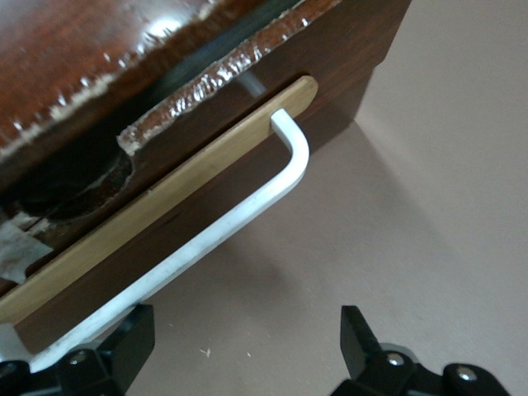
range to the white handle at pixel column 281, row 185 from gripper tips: 7.5cm
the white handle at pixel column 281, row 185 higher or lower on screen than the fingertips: higher
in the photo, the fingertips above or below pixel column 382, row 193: below
